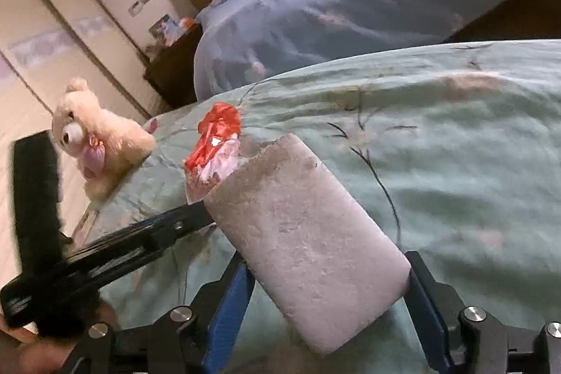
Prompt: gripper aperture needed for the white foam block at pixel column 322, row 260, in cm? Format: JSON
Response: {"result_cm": 4.8}

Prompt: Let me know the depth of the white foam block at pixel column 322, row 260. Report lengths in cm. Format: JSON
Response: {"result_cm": 10.6}

